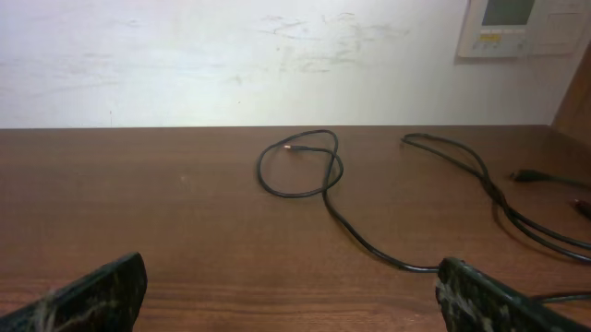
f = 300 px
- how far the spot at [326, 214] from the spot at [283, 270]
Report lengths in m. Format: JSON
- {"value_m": 0.103}
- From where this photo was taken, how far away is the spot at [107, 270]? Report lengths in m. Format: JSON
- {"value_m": 0.077}
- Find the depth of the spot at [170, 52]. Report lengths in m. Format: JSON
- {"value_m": 0.549}
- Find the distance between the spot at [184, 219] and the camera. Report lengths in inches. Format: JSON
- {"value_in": 14.8}
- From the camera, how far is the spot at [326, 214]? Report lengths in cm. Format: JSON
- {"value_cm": 38.2}
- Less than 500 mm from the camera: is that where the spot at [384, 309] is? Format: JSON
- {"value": true}
